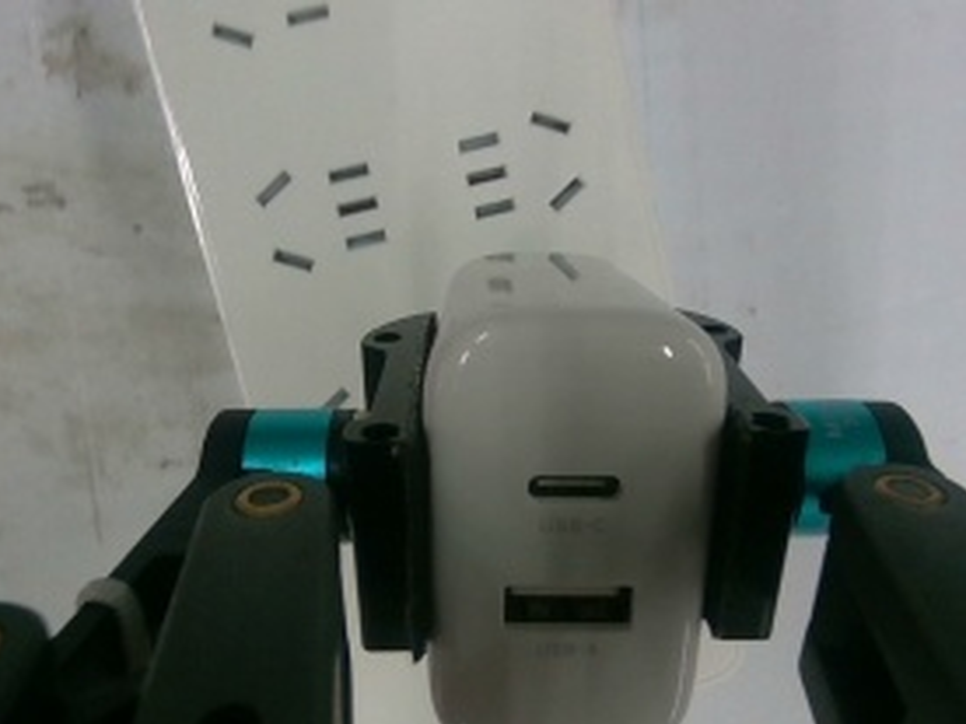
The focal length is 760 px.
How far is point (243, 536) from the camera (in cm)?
7.1
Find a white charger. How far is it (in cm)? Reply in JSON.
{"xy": [572, 410], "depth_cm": 8.6}
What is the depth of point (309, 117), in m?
0.14
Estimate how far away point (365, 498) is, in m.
0.09
